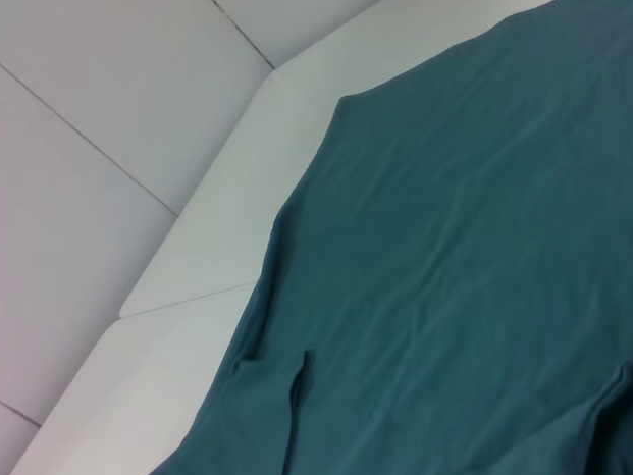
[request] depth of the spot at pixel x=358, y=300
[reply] Looks like 0.498 metres.
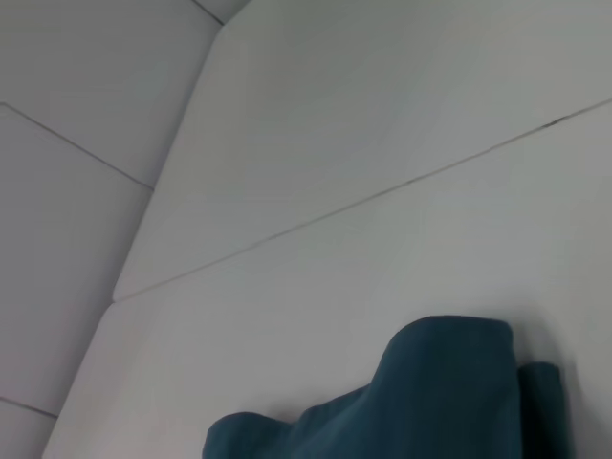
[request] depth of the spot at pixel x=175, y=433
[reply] Looks like 0.538 metres.
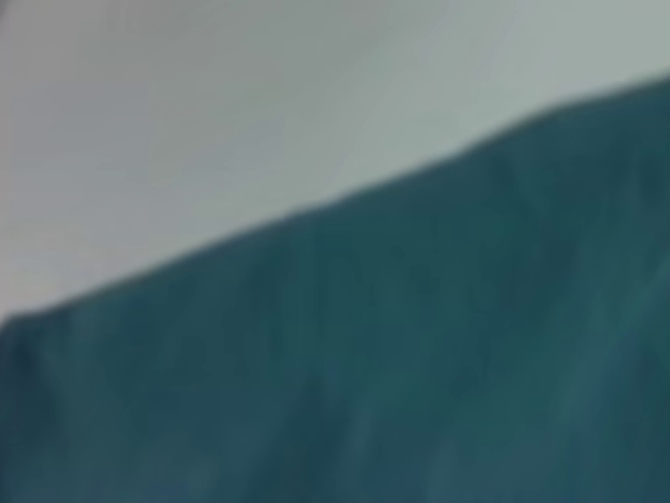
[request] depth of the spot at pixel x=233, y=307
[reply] Looks like 0.510 metres.
